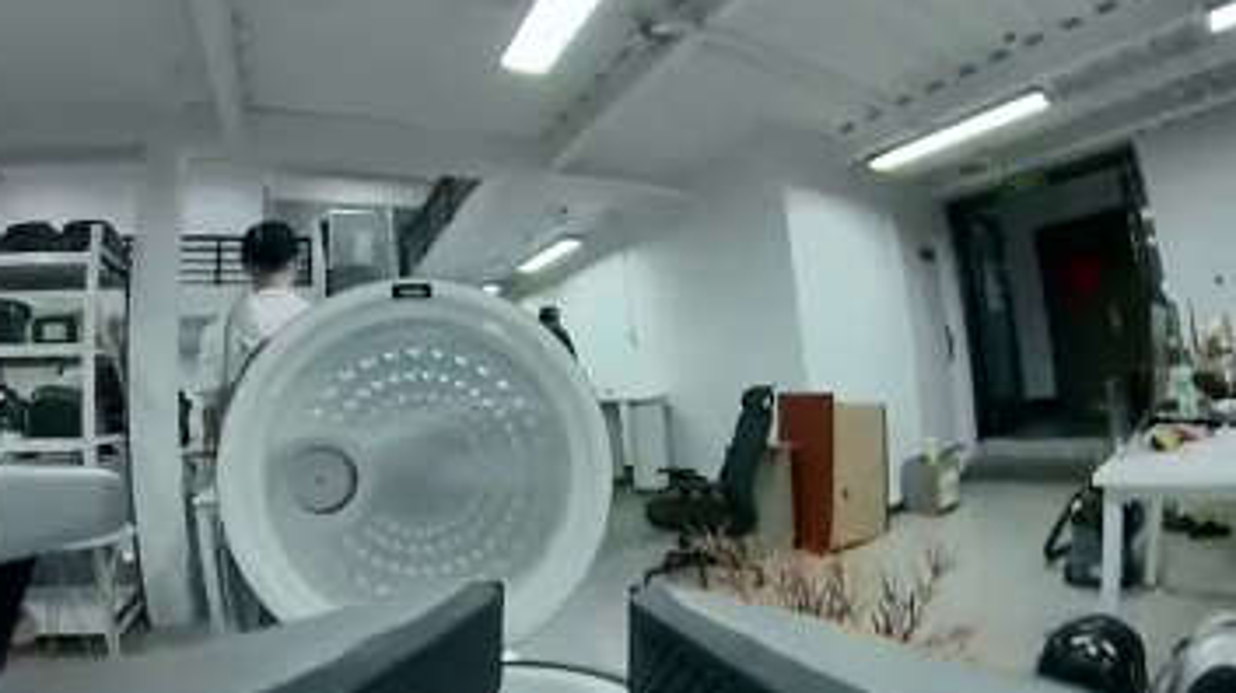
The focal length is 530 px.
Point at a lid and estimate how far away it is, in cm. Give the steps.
Pixel: (407, 460)
Edge pixels: (218, 443), (610, 467)
Apparent size = √((610 − 218)² + (467 − 443)²) = 393 px
Actual size ≈ 26.8 cm
Distance = focal length × actual size / apparent size = 530 × 26.8 / 393 = 36.1 cm
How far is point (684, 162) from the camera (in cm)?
390.6
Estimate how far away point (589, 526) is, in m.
0.370
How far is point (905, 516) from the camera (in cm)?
331.2
